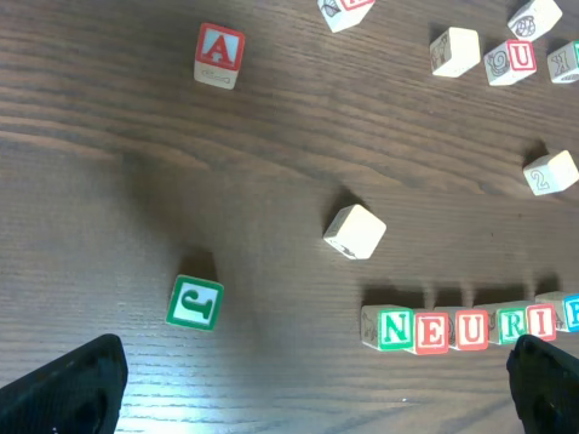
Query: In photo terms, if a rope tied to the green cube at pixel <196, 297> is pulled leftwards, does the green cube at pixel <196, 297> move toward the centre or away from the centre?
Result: away from the centre
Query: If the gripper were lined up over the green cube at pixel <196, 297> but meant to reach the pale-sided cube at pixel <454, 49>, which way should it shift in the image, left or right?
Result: right
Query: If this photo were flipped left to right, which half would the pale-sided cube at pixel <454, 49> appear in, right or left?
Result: left
